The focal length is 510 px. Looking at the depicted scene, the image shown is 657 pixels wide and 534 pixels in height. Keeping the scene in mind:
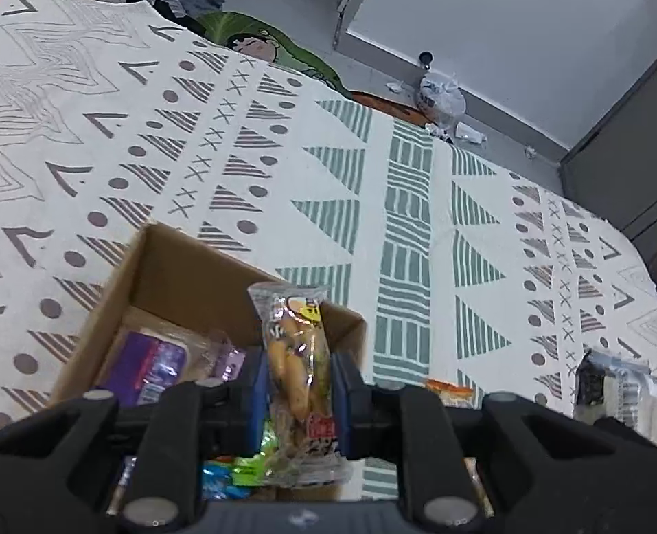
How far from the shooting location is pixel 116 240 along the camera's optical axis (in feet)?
1.272

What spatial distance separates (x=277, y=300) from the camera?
0.481 feet

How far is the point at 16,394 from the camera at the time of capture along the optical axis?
287 millimetres

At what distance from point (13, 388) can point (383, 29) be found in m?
1.472

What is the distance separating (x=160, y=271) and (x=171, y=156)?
188mm

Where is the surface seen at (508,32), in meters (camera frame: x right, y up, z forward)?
(0.561, 0.707, 1.380)

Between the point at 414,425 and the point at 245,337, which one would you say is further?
the point at 245,337

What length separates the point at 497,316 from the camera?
51.9 centimetres

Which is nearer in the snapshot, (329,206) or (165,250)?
(165,250)

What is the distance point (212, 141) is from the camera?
1.630ft

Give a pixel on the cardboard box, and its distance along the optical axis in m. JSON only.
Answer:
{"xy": [143, 284], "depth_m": 0.334}

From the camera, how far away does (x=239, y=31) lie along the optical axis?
1365 millimetres

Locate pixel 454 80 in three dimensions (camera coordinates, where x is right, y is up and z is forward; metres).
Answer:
(0.419, 0.603, 1.554)

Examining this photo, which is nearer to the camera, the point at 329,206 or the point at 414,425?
the point at 414,425

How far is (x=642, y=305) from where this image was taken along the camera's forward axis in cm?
62.0

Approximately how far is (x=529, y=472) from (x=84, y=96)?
515 mm

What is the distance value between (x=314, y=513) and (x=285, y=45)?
4.971 ft

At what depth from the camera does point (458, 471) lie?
2.83 inches
